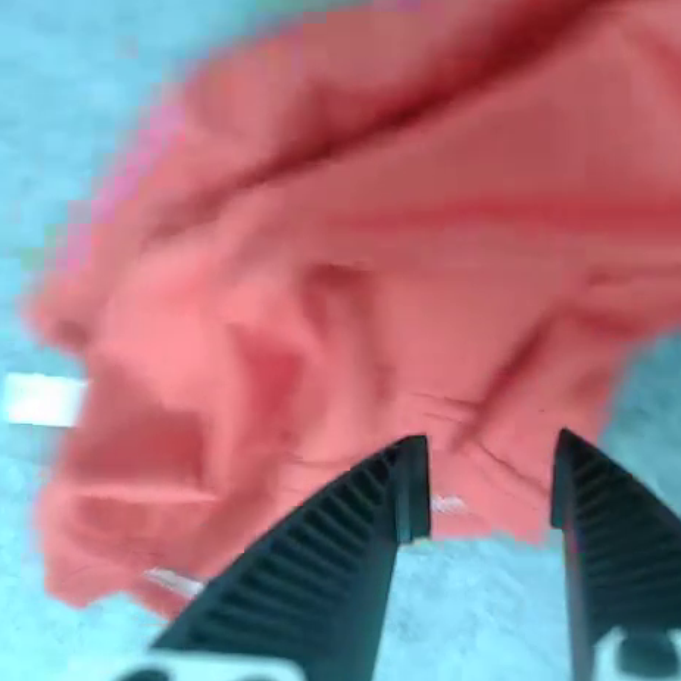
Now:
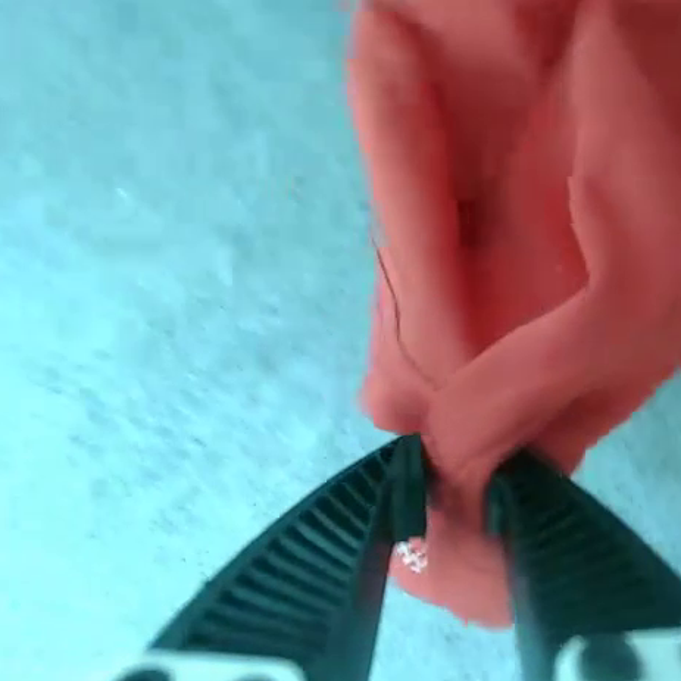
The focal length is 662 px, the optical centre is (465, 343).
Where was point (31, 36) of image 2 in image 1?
out of view
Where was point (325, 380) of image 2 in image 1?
out of view
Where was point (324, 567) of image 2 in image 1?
on the gripper
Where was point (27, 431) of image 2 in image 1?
out of view
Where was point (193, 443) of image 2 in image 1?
out of view
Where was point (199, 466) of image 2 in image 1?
out of view
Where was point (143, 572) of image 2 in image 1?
out of view
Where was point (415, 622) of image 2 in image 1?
out of view
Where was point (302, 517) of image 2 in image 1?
on the gripper
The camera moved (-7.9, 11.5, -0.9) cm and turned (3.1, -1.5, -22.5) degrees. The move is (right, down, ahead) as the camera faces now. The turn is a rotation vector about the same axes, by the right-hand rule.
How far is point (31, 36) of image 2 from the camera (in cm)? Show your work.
In image 1: out of view, so can't triangulate
Depth by eye: about 26.7 cm
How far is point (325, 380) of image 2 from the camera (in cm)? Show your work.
In image 1: out of view, so can't triangulate
Depth by eye: about 26.6 cm
